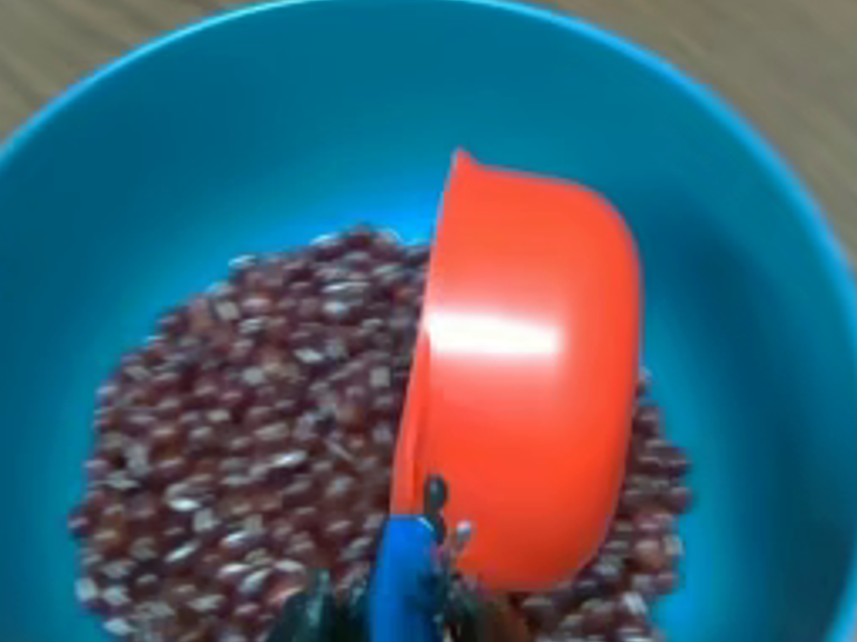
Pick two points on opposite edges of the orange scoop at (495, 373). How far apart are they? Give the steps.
Real size ≈ 3.0 cm
Endpoints: (415, 359), (633, 397)
Apparent size = √((633 − 415)² + (397 − 359)²) = 221 px
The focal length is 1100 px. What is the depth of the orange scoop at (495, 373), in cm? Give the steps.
Depth = focal length × real size ÷ apparent size = 1100 × 3.0 ÷ 221 = 14.9 cm
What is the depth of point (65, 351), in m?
0.230
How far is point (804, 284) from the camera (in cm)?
19.8
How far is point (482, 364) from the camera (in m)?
0.136
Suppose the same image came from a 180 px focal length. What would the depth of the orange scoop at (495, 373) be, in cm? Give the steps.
Depth = focal length × real size ÷ apparent size = 180 × 3.0 ÷ 221 = 2.4 cm
